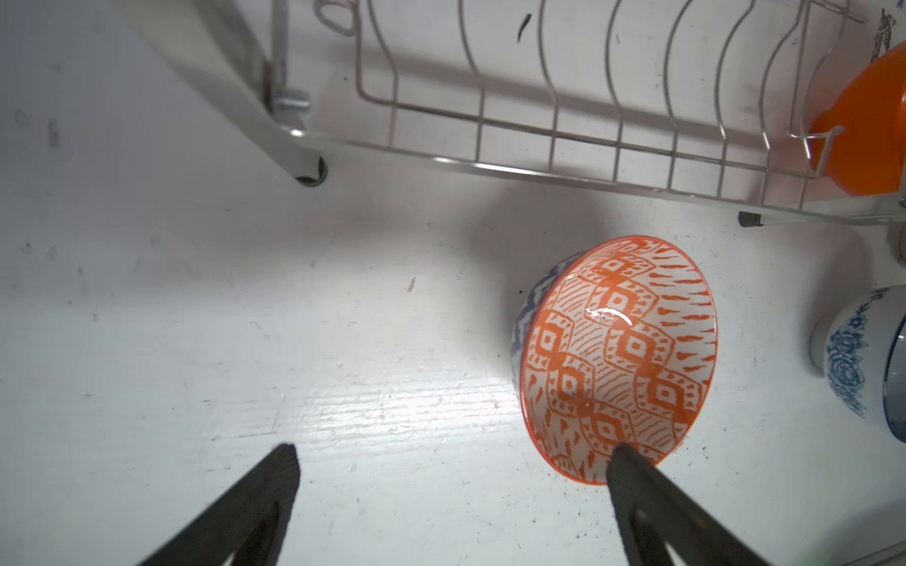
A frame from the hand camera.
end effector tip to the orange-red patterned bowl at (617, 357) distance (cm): 15
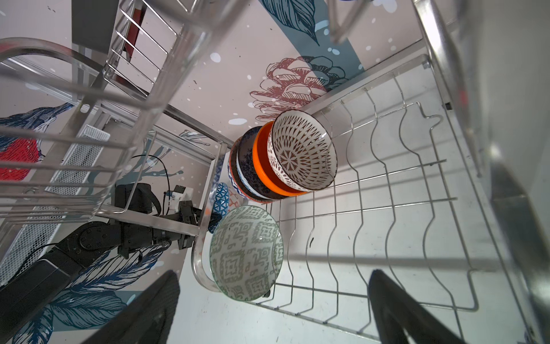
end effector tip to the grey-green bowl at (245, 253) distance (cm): 24
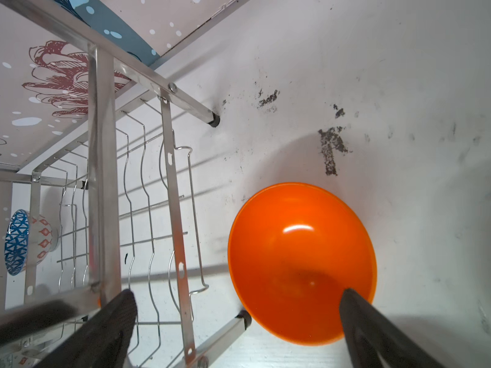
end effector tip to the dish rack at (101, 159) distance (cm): 11
